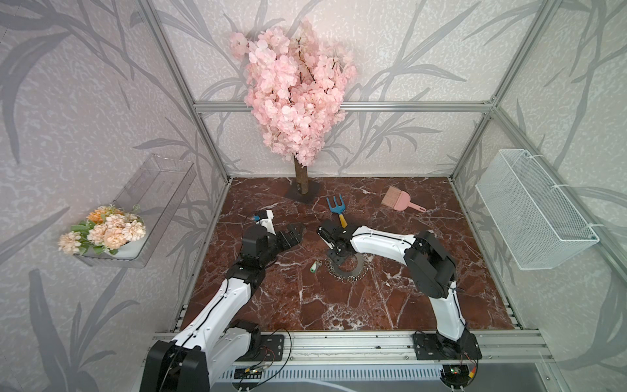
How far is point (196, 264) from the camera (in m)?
0.981
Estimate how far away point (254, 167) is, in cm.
123.5
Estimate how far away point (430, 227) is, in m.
1.043
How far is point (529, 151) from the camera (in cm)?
77.6
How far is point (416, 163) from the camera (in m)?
1.230
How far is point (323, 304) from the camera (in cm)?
83.9
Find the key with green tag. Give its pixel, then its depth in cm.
(317, 263), 93.0 cm
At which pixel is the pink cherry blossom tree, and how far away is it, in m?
(296, 100), 0.761 m
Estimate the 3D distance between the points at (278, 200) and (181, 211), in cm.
39.3
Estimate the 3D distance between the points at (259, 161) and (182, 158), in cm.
34.7
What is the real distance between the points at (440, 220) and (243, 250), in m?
0.833
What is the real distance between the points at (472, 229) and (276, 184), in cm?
93.1
